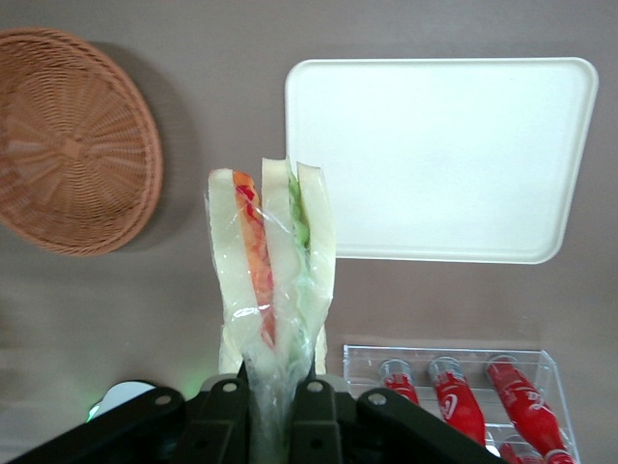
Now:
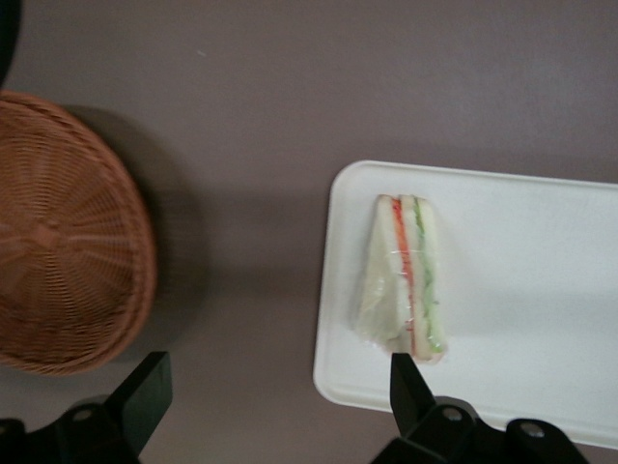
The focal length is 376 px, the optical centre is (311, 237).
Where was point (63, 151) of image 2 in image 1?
[80, 76]
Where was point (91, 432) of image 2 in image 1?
on the gripper
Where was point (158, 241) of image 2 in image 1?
[161, 145]
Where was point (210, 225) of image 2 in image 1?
[200, 127]
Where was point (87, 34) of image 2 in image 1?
out of view
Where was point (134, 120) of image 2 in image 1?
[133, 47]
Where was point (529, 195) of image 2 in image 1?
[432, 77]
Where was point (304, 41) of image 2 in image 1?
out of view
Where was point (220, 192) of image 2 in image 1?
[205, 100]
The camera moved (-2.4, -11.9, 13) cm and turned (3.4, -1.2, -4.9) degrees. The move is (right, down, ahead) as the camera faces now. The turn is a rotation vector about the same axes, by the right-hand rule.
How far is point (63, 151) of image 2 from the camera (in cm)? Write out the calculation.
Match in image 1: (80, 76)
Lens distortion: small
With the camera's turn undone = (80, 76) rotated by (-3.4, 1.2, 4.9) degrees = (109, 86)
Disparity in y = 86 - 151 = -65 px
Pixels from centre = 86 - 237 = -151 px
Depth = (focal length * move down - pixels from centre * move ahead) / disparity = (376 * (-11.9) - (-151) * 13) / (-65) = (-4474.4 - (-1963)) / (-65) = -2511.4 / (-65) = 38.6 cm
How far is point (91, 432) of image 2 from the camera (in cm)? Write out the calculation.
Match in image 1: it moves with the camera, so can't triangulate
Depth ≈ 9.4 cm
